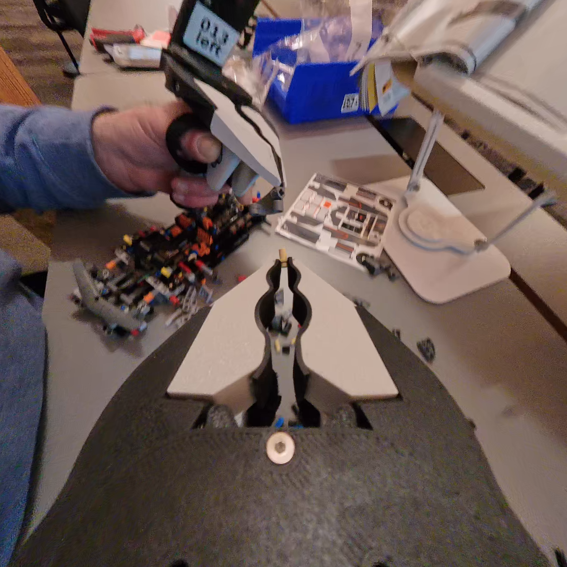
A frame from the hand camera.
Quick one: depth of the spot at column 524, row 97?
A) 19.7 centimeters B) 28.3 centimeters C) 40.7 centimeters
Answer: A
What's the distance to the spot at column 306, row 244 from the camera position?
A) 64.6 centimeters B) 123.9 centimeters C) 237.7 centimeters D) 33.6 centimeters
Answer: D
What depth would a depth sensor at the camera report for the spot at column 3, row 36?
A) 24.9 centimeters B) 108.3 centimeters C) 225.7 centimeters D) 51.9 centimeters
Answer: C
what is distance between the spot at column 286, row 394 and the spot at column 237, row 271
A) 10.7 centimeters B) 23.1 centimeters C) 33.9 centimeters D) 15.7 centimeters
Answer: D
